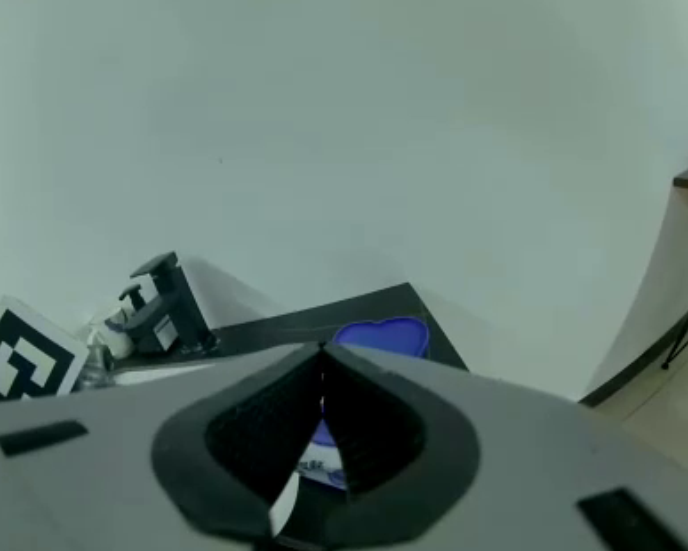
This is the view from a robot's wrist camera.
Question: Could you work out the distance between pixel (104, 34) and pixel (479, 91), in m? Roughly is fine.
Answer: 0.72 metres

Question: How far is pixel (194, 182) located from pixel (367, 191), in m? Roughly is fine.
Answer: 0.30 metres

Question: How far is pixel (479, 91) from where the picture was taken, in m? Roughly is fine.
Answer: 0.38 metres

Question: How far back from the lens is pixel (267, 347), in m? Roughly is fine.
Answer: 0.43 metres

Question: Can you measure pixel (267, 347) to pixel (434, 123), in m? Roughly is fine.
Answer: 0.47 metres

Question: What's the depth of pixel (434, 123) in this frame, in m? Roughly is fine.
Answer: 0.39 metres

